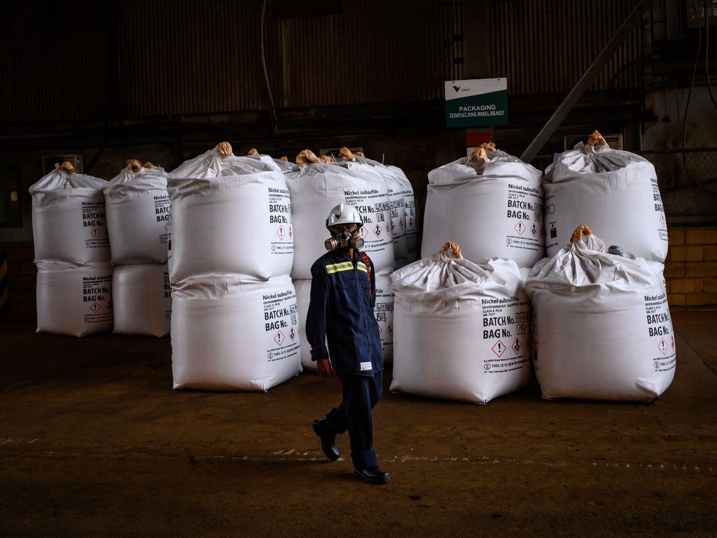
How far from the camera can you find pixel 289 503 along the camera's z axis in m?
2.78

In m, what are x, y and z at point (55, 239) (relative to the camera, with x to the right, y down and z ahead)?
(-3.12, -0.31, 6.92)

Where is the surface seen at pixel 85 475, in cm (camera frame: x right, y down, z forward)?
(-129, 97, 317)

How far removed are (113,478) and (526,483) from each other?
1859mm

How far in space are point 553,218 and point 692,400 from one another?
153 centimetres

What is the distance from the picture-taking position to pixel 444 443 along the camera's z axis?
345cm

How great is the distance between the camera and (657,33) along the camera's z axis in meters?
9.87

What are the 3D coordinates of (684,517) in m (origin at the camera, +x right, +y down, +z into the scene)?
(1.19, 0.91, 2.52)

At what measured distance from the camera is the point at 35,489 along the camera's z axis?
3.01 meters

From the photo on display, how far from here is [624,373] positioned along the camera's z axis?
392cm

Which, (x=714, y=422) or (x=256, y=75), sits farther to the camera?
(x=256, y=75)

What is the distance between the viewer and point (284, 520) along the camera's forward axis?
261cm

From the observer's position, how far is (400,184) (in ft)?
19.2

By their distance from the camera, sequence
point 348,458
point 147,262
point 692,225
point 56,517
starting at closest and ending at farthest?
point 56,517 < point 348,458 < point 147,262 < point 692,225

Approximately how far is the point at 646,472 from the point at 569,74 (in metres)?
8.19

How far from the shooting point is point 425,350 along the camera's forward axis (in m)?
4.14

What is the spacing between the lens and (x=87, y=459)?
3393 mm

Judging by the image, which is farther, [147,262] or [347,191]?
[147,262]

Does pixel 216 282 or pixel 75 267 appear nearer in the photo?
pixel 216 282

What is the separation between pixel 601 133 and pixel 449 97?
4274mm

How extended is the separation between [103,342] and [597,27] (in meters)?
7.98

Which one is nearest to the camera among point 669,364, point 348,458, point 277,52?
point 348,458

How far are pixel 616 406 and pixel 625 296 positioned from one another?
65 cm
